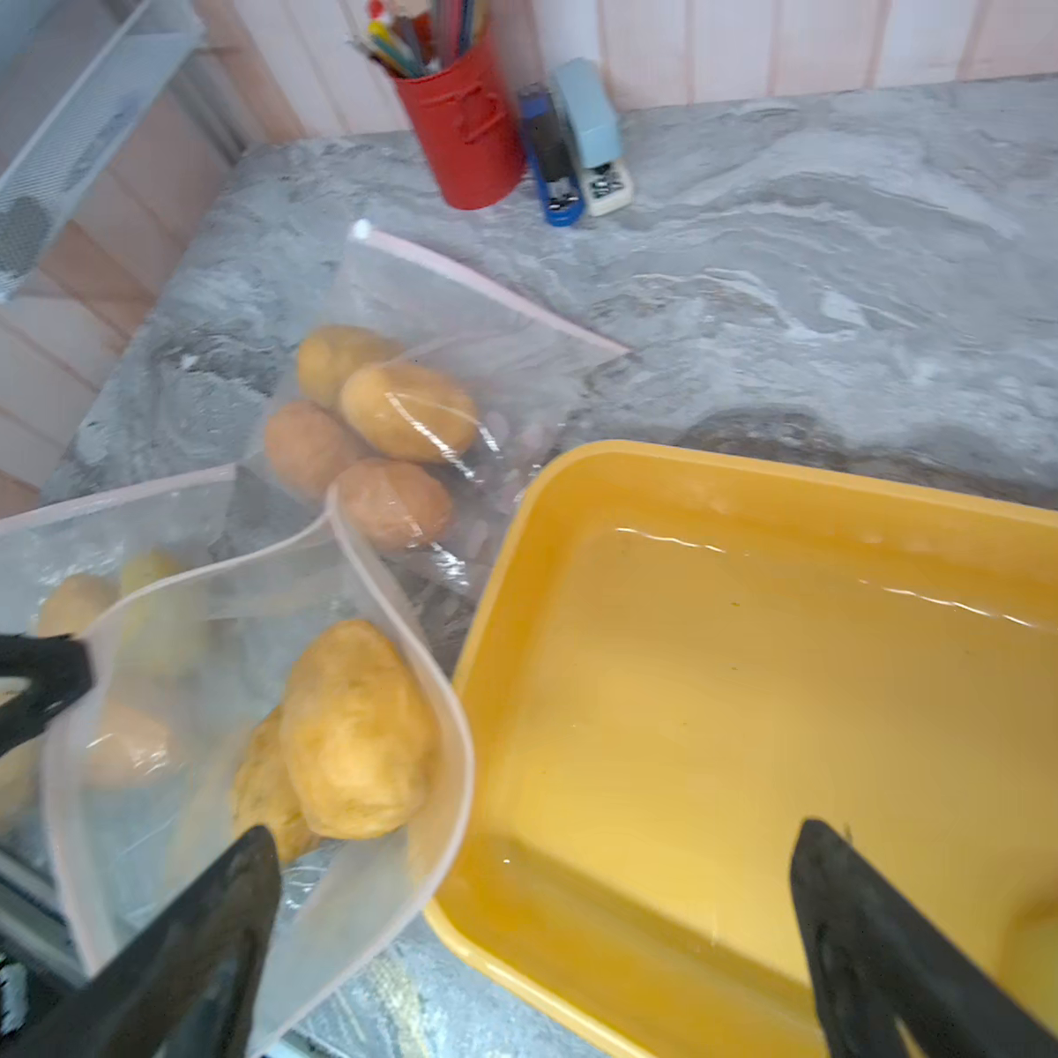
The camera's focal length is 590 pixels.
- Should the wrinkled yellow potato @ (336, 350) go down or up in the frame in order to reach the red pen cup @ (459, 108)?
- Up.
- Quick check: is the red pen cup @ (459, 108) too wide for fingers that open to 4 centimetres? Return a boolean.
- True
- Must the wrinkled yellow potato @ (336, 350) go left or right to be in the horizontal centre of the picture?
- Right.
